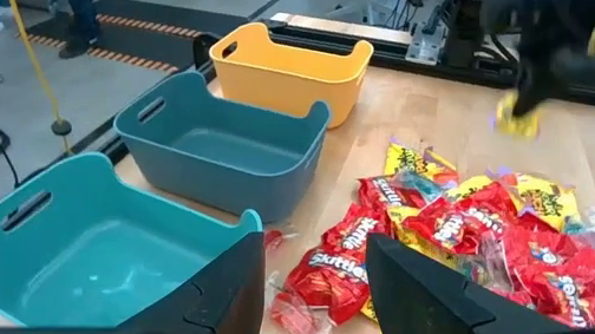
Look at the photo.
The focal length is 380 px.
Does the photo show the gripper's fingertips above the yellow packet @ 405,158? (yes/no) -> no
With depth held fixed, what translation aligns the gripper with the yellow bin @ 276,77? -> 2.6 centimeters to the left, 1.6 centimeters up
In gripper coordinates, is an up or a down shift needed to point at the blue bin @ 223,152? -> down
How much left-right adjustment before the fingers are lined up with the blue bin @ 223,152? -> 9.1 centimeters to the left
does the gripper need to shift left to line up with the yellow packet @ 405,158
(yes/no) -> no
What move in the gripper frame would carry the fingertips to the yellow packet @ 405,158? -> 12.5 centimeters to the right, 7.2 centimeters down, 33.5 centimeters forward
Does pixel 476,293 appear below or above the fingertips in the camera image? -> below
